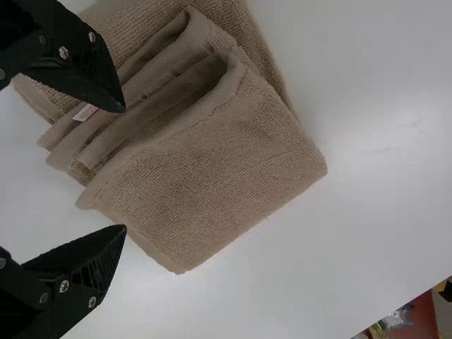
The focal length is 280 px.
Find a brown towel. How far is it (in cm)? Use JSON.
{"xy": [196, 181], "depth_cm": 24.5}
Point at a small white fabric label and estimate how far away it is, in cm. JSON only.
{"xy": [88, 111], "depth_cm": 20.8}
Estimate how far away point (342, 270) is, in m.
0.385
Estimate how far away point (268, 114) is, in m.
0.229
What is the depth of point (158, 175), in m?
0.236
